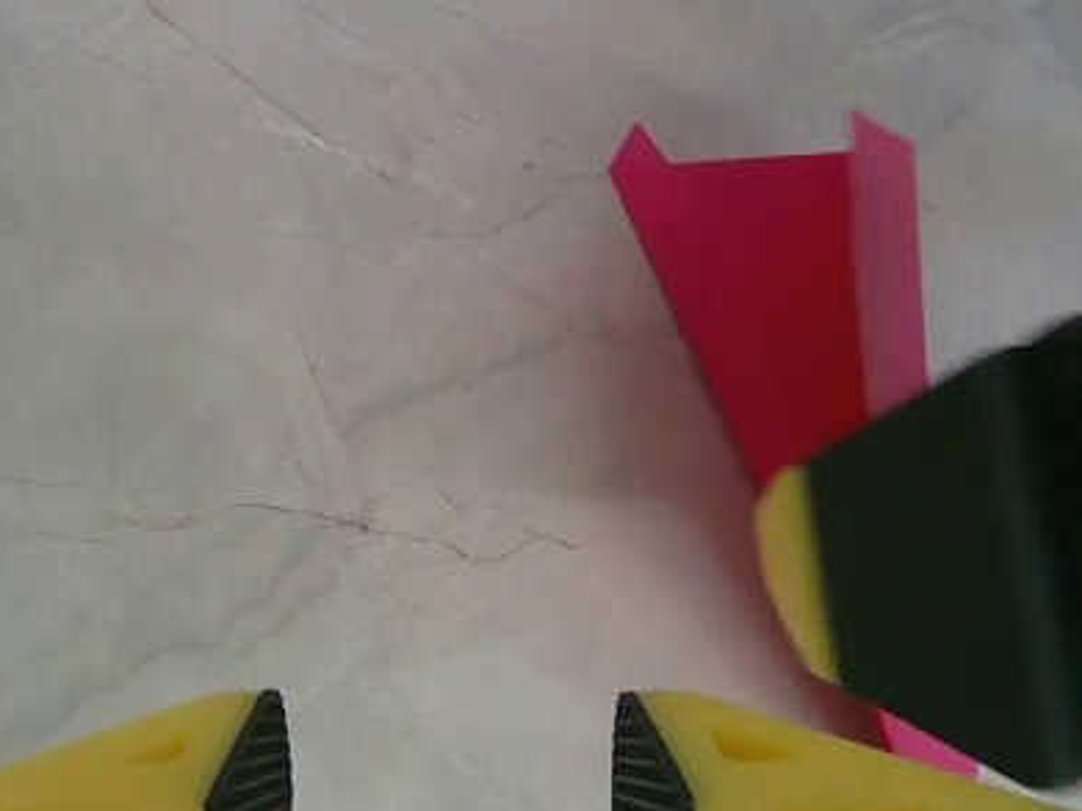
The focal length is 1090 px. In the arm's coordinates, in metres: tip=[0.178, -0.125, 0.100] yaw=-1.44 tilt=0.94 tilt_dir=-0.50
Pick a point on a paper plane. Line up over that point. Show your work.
Paper plane: pixel (767, 292)
Where the gripper would land: (71, 694)
Error right in the image ~ 0.164 m
Error up in the image ~ 0.088 m
Image right, in the arm's axes = (cos(yaw), sin(yaw)) = (cos(-1.44), sin(-1.44)) = (0.130, -0.991)
Image up, in the arm's axes = (-sin(yaw), cos(yaw)) = (0.991, 0.130)
Move = error right * image right + error up * image up = 0.164 * (0.130, -0.991) + 0.088 * (0.991, 0.130) = (0.109, -0.151) m
Goal = tip + move = (0.178, -0.125) + (0.109, -0.151) = (0.287, -0.276) m
Length of the move = sqrt(0.109**2 + (-0.151)**2) = 0.186 m
Already lined up (within 0.02 m)? 0.186 >= 0.02, so no
